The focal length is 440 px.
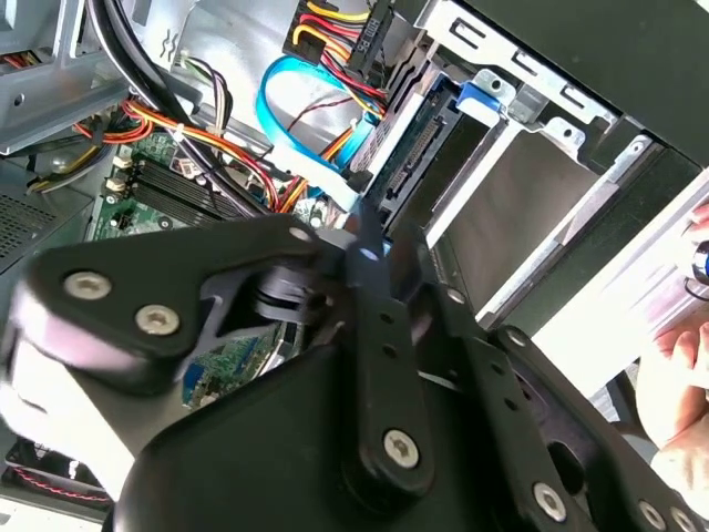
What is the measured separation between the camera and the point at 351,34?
0.147m

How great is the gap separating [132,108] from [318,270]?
0.622ft

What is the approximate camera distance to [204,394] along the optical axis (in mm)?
452

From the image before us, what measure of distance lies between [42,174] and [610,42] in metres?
0.378

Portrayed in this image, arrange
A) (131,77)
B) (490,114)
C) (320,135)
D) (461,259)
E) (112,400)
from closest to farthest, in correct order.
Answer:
(112,400) → (490,114) → (131,77) → (461,259) → (320,135)

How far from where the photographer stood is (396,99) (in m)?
0.219

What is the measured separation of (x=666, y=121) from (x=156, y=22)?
9.88 inches

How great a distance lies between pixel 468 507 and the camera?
6.8cm

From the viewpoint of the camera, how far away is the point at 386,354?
8.2 centimetres

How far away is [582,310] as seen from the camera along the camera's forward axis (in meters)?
0.413

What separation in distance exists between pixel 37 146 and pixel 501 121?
0.341m

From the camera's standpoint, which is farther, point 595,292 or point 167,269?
point 595,292

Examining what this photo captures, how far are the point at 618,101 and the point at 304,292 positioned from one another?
0.419 feet

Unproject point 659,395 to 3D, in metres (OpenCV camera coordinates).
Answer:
(0.354, 0.152, 0.500)

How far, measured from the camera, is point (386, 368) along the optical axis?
0.256 ft

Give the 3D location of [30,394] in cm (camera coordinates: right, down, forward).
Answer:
(-5.4, 2.2, 7.3)

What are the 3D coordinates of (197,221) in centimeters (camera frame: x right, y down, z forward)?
(-12.4, -3.4, 34.9)

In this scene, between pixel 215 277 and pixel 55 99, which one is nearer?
pixel 215 277

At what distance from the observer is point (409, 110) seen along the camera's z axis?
179 millimetres

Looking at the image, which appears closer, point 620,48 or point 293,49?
point 620,48

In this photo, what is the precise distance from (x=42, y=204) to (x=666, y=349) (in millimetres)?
567

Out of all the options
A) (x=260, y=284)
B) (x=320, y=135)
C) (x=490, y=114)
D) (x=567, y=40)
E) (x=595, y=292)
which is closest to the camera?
(x=260, y=284)

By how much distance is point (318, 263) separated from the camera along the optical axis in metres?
0.109
